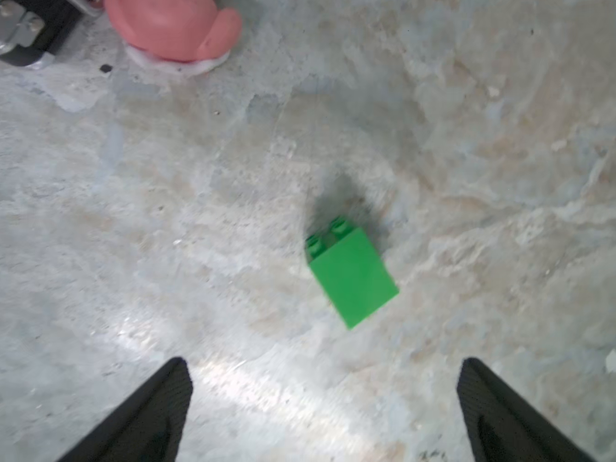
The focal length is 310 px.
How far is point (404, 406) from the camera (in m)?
0.193
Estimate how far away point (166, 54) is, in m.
0.145
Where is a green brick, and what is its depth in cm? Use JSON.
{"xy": [350, 278], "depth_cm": 15.3}
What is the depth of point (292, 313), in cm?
18.2
